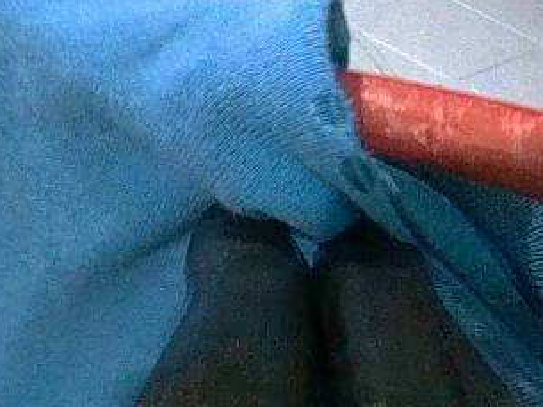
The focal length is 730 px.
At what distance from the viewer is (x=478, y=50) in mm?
422

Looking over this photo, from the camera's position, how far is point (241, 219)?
0.082 m

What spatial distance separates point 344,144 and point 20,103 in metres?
0.047

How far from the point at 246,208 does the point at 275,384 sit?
0.024 meters

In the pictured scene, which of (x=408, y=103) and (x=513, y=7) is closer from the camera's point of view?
(x=408, y=103)

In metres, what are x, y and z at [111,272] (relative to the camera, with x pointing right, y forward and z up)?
(-0.022, 0.100, -0.010)

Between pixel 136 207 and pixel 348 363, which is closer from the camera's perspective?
pixel 348 363

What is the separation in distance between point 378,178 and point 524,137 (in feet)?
0.048

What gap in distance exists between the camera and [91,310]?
0.102 meters

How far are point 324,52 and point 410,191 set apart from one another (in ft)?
0.057

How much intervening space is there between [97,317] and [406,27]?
13.94 inches

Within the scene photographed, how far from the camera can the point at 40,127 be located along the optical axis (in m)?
0.095

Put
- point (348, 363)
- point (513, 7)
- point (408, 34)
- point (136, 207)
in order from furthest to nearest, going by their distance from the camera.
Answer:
point (513, 7)
point (408, 34)
point (136, 207)
point (348, 363)

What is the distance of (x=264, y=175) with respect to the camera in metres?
0.078

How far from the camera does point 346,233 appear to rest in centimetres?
7.9

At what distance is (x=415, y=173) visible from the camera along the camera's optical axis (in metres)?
0.077

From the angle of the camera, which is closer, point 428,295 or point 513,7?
point 428,295

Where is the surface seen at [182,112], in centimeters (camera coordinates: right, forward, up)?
(-1.0, 8.1, 1.0)

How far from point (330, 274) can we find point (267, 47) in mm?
25

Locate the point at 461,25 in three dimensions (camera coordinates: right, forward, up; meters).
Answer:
(0.118, 0.447, 0.111)

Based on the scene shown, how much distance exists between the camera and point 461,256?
0.272 ft

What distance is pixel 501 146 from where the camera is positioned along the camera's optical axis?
69 mm

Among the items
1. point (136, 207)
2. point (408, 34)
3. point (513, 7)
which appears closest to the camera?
point (136, 207)
